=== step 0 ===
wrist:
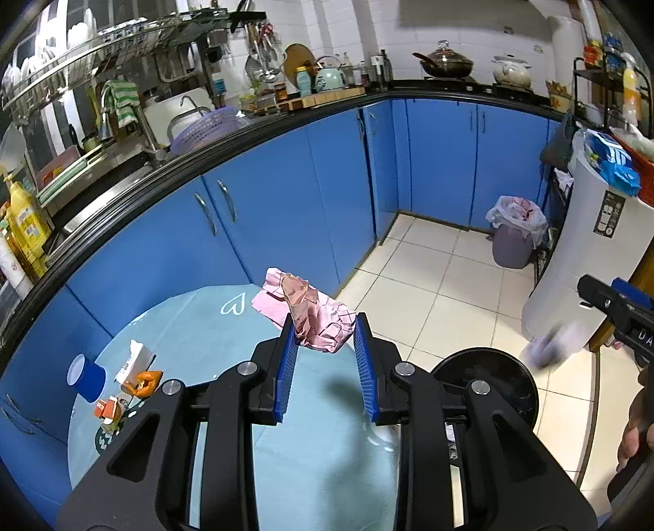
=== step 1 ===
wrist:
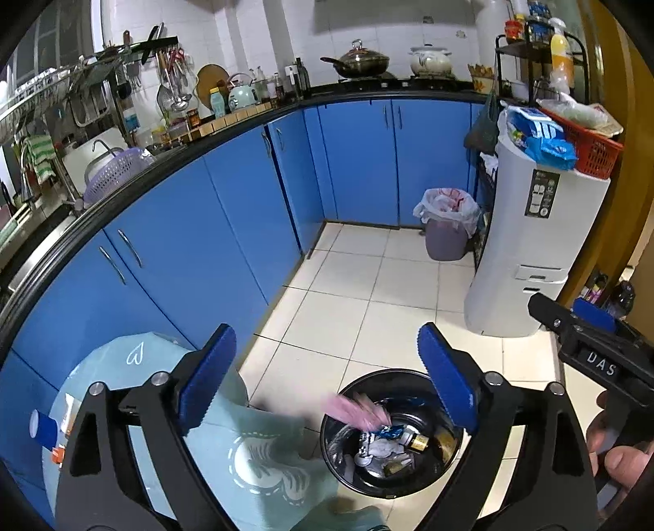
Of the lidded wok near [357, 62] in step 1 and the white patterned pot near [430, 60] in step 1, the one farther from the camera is the lidded wok.
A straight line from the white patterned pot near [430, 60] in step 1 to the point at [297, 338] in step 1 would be 1485 mm long.
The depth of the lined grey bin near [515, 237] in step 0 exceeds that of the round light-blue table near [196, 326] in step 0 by 579 mm.
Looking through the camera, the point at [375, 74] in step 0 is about 1242 mm away.
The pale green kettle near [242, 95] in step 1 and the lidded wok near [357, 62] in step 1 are 646 mm apart.
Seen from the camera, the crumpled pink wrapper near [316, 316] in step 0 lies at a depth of 121 mm.
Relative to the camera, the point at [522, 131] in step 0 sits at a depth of 786 mm.
